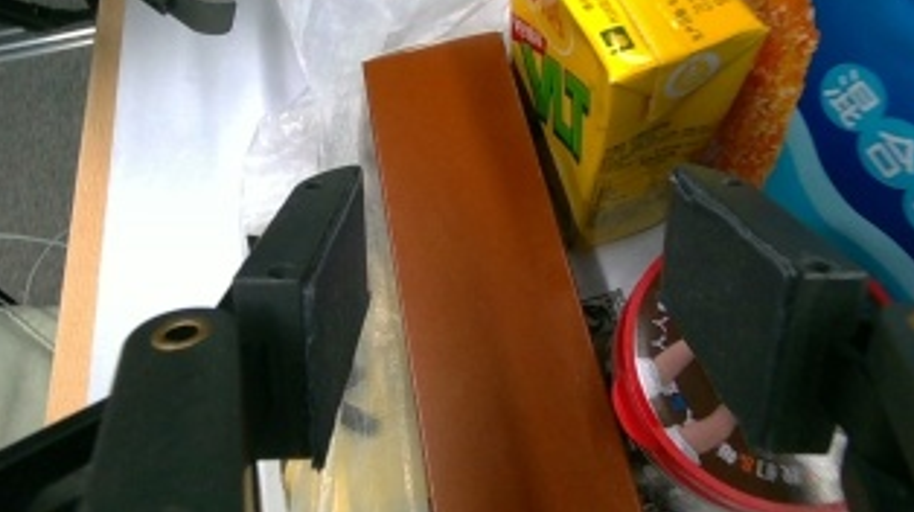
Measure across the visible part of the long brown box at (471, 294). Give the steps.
Real size ≈ 4.5 cm
Edges: (404, 311), (568, 272)
Size in pixels = sqrt((568 - 404)^2 + (311 - 272)^2) = 169 px
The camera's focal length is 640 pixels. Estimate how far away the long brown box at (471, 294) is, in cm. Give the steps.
Depth = focal length * real size / size in pixels = 640 * 4.5 / 169 = 17.0 cm
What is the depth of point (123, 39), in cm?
30.2
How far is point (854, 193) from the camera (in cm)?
14.4
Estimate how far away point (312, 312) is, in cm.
7.0
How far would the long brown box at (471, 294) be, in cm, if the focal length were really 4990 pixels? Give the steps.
Depth = focal length * real size / size in pixels = 4990 * 4.5 / 169 = 132.9 cm
